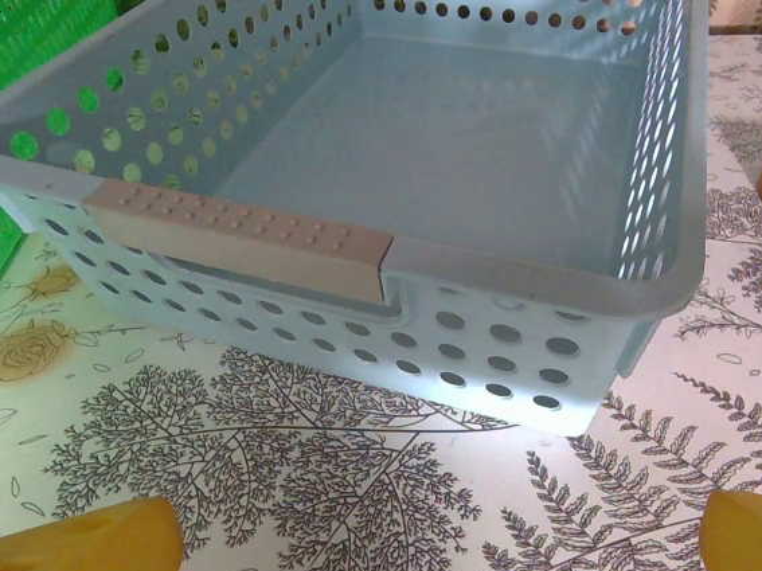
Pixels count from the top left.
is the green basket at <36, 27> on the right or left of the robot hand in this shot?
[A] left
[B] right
[A]
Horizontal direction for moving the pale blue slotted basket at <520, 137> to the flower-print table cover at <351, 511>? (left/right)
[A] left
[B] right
[A]
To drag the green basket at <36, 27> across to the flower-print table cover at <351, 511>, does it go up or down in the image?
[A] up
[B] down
[B]
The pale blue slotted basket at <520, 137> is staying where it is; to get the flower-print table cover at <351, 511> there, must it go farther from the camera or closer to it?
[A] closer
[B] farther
[B]
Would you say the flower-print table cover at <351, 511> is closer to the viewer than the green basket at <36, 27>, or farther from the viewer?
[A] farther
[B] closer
[B]
